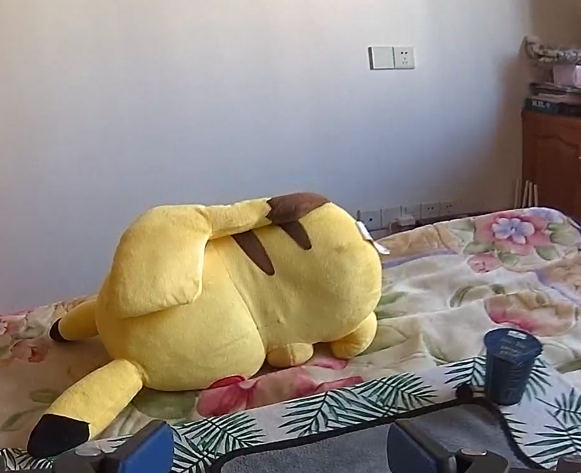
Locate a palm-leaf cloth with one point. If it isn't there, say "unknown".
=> [343, 407]
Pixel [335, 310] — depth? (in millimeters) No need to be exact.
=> about 582 mm
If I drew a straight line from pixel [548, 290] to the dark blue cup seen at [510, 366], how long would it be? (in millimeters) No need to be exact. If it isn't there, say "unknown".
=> about 360 mm
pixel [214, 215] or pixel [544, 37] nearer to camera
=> pixel [214, 215]
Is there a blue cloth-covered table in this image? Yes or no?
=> no
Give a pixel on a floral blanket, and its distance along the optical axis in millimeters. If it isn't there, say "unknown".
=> [531, 287], 726 mm
